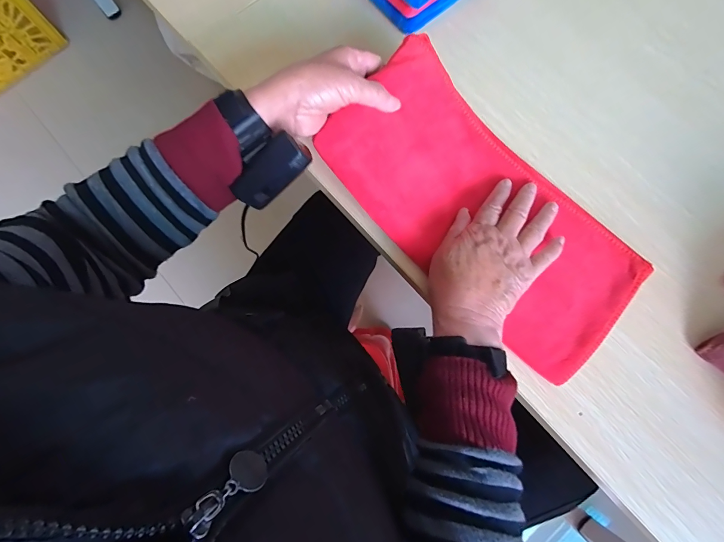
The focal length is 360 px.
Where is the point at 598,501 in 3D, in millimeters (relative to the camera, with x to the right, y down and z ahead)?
(665, 650, 1018)

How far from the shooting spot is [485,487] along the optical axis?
0.232 metres

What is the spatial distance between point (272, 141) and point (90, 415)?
0.225m

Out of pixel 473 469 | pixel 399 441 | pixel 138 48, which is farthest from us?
pixel 138 48

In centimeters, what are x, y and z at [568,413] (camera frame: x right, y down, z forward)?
(19.2, 13.2, 33.5)

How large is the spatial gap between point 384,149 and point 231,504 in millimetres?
297

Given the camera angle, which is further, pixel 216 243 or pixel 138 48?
pixel 138 48

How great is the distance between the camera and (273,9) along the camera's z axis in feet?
2.876

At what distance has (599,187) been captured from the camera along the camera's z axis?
39.0 cm

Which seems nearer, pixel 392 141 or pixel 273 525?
pixel 273 525

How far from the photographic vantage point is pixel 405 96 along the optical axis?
340 mm

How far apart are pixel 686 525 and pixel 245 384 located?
401mm

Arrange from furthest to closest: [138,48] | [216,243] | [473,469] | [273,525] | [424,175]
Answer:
[138,48], [216,243], [424,175], [473,469], [273,525]

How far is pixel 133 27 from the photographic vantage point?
1.474m

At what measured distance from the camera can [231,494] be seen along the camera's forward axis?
0.138 meters

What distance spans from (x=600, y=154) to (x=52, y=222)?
526 mm

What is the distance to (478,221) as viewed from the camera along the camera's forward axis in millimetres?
337

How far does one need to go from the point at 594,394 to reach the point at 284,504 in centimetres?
31.8

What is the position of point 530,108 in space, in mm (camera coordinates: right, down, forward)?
(195, -188, 420)

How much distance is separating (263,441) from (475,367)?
0.527 ft

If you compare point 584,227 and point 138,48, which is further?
point 138,48

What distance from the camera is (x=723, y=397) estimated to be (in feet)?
1.121

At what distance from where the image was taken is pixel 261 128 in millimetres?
295
